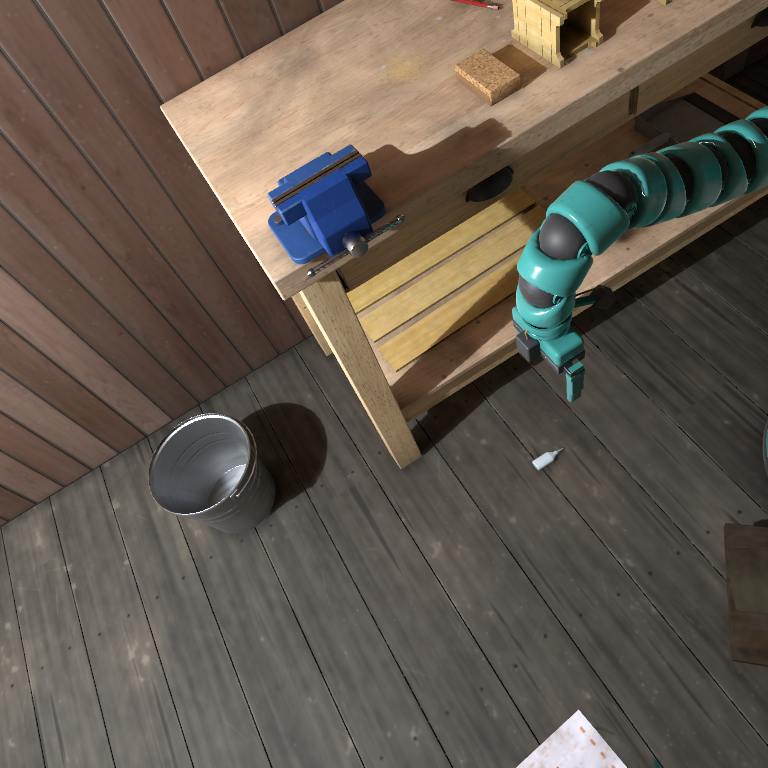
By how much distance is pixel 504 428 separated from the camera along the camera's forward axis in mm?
1743

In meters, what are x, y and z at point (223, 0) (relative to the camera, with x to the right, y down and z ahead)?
(-0.316, -0.754, 1.262)

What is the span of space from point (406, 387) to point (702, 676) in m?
0.896

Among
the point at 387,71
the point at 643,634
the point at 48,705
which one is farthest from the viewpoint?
the point at 48,705

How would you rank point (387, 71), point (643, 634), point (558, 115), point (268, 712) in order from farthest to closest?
point (268, 712) → point (643, 634) → point (387, 71) → point (558, 115)

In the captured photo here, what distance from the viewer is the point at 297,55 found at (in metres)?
1.307

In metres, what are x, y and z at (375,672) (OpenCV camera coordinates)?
(-0.020, 0.678, 1.507)

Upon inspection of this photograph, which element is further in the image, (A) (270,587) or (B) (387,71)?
(A) (270,587)

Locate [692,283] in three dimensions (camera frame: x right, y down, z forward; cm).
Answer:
(88.0, -28.7, 182.9)

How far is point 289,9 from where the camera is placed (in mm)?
1334

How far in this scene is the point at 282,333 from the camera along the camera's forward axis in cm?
199.9

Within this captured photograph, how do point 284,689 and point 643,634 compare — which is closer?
point 643,634

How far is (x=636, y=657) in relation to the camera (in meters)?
1.393

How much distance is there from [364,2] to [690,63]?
2.176 feet

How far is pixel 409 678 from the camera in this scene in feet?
4.863

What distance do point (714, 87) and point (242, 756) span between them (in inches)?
85.75

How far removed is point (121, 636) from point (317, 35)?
1549 mm

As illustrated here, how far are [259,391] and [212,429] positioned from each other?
30.2cm

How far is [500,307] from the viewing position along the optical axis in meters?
1.646

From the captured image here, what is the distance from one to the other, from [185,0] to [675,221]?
49.09 inches

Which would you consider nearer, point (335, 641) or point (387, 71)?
point (387, 71)

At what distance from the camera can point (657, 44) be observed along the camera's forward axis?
1.059m

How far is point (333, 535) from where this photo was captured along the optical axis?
170.6cm
